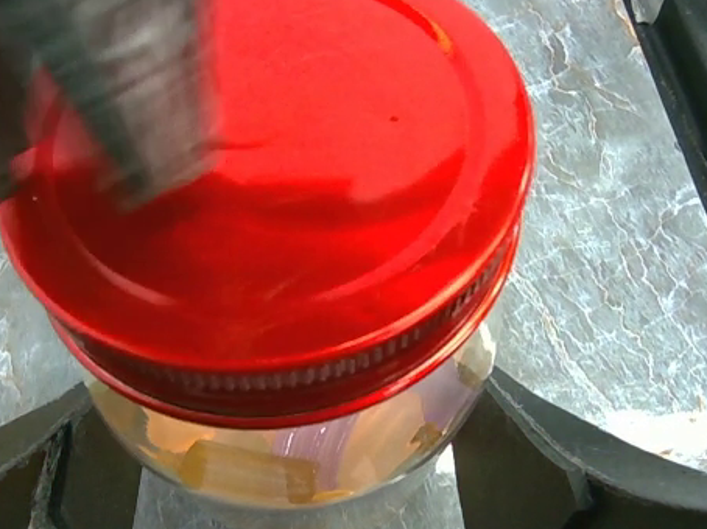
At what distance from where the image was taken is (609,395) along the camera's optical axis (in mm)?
189

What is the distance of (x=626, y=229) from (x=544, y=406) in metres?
0.131

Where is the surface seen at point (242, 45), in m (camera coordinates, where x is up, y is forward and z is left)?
(0.027, 0.076, 0.014)

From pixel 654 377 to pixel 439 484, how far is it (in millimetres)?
75

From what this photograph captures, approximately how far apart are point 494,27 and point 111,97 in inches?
9.91

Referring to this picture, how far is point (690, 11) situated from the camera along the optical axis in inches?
10.71

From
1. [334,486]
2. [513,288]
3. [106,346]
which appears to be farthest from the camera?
[513,288]

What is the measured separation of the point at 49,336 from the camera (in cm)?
19.7

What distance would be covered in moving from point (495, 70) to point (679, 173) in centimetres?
18.6

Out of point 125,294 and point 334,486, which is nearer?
point 125,294

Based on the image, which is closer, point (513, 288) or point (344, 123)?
point (344, 123)

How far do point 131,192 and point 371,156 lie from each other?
0.087ft

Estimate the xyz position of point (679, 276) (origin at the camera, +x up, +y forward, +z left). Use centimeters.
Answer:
(-0.4, 20.9, -10.8)

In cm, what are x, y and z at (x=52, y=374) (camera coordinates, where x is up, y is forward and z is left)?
(-3.6, 19.1, 9.8)

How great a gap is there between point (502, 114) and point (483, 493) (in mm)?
80

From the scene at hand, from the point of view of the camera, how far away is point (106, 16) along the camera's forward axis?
4.0 centimetres

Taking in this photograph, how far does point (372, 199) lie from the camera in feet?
0.213

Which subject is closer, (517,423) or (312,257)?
(312,257)

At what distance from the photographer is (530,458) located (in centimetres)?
9.6

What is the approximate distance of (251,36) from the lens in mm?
76

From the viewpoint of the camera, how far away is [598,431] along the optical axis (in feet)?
0.320

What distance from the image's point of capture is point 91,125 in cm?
4.7

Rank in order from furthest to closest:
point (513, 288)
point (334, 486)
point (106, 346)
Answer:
point (513, 288) > point (334, 486) > point (106, 346)
